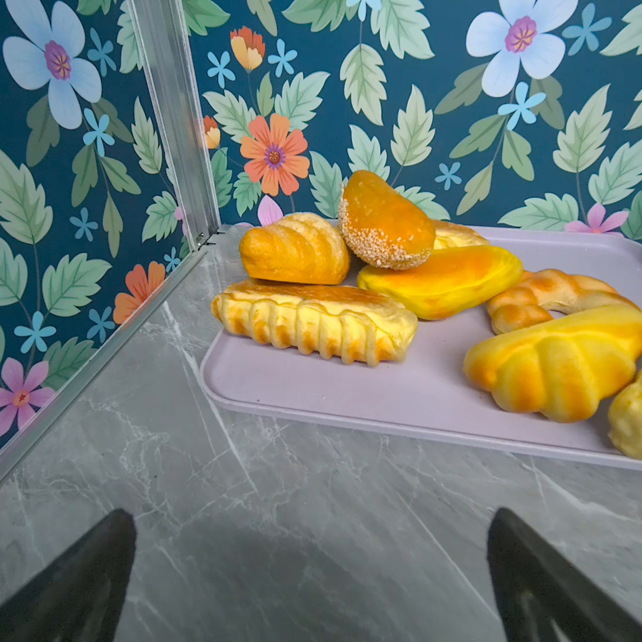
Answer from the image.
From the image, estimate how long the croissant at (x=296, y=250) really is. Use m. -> 0.085 metres
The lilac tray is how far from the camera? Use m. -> 0.246 metres
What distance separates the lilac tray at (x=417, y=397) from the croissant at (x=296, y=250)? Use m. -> 0.135 metres
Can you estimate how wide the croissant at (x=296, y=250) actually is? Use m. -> 0.059 metres
